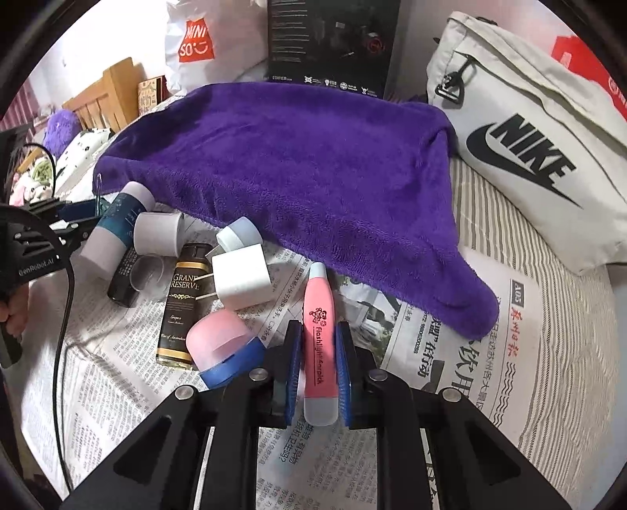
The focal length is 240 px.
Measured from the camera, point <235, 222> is fourteen centimetres away.
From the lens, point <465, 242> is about seventeen centimetres away.
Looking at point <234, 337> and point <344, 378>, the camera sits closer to point <344, 378>.
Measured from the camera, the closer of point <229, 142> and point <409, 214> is point <409, 214>.
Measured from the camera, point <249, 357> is ten centimetres away.
